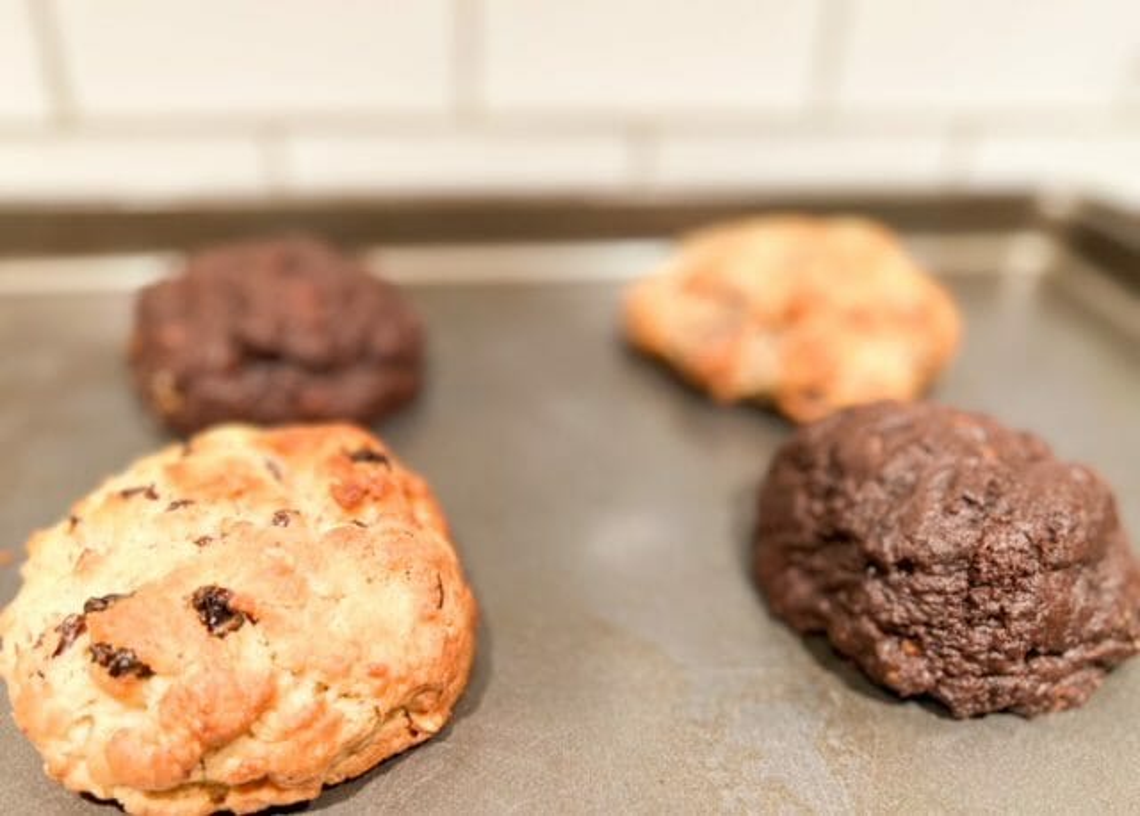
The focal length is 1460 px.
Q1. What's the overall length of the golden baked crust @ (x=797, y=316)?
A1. 9.9 cm

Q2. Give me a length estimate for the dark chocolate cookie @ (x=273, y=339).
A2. 8.2 cm

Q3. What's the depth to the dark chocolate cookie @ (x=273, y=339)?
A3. 40.8 cm

